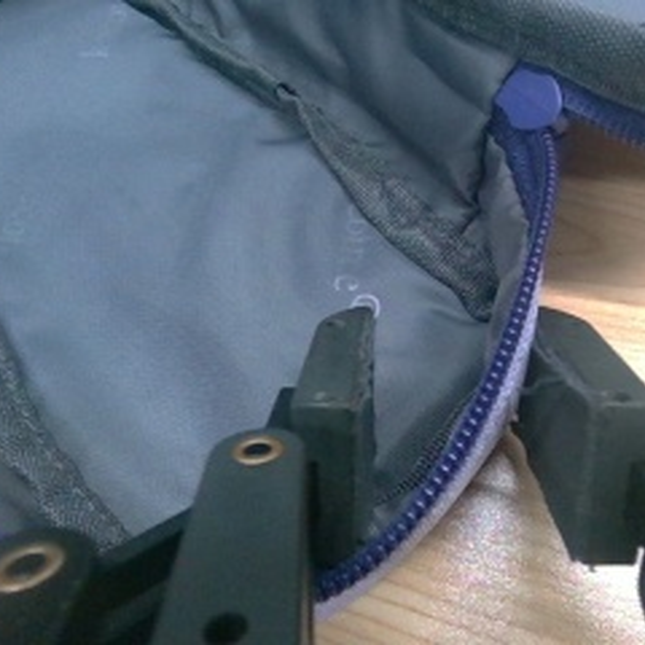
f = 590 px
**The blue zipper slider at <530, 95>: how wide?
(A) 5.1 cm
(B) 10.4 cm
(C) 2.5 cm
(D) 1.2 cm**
(D) 1.2 cm

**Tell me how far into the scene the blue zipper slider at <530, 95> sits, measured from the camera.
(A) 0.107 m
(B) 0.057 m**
(A) 0.107 m

